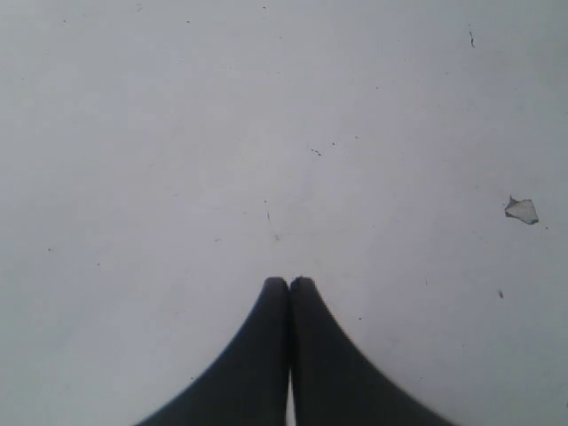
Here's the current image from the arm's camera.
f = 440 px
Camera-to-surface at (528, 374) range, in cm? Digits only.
21.3

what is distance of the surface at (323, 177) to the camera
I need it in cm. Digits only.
28.6

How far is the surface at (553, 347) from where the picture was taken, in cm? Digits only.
22.2

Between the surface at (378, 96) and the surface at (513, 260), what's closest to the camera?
surface at (513, 260)

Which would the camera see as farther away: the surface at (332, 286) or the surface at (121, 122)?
surface at (121, 122)

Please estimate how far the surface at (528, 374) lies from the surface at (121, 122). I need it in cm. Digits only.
28.4

